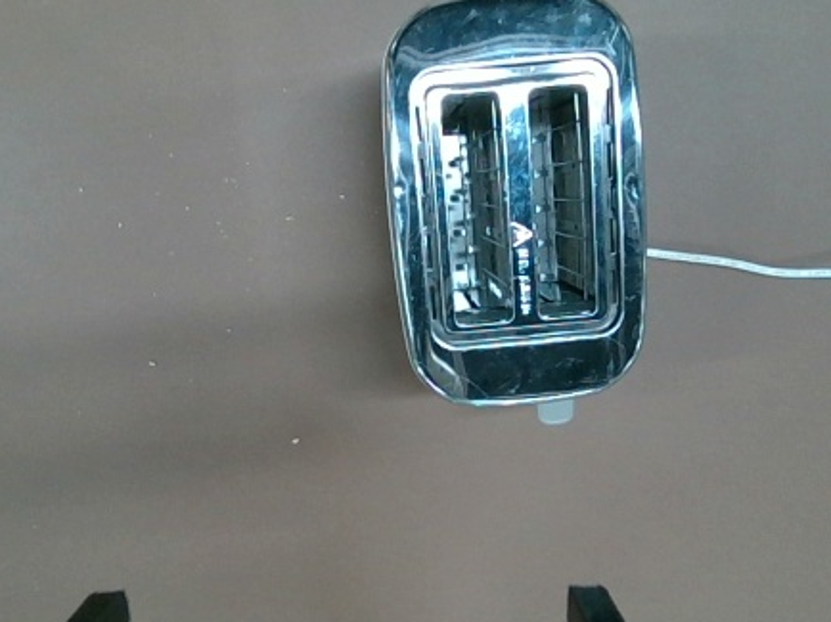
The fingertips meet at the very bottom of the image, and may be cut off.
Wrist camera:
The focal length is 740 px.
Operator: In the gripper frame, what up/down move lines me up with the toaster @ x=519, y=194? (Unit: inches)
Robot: 4.3 inches up.
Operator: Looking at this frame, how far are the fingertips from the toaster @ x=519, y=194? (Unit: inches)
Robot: Around 12.9 inches.
